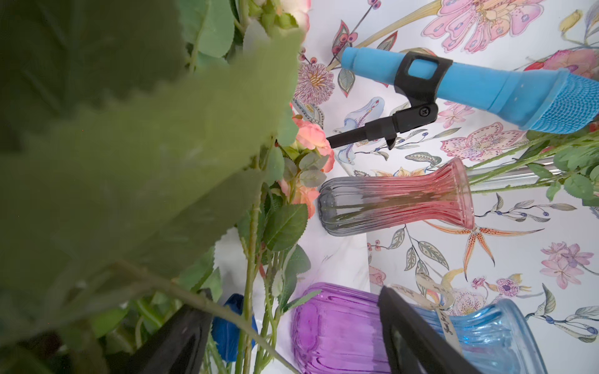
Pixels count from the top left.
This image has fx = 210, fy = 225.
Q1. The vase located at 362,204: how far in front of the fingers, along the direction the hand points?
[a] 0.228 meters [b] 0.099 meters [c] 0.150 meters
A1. [a]

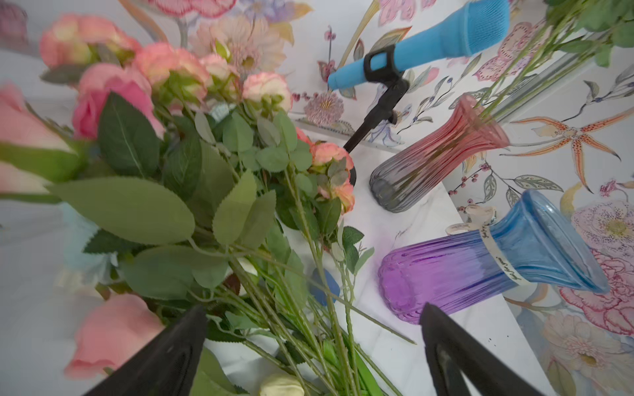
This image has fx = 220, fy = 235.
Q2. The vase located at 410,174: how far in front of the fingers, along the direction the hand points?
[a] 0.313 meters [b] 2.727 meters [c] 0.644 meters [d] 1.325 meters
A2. [a]

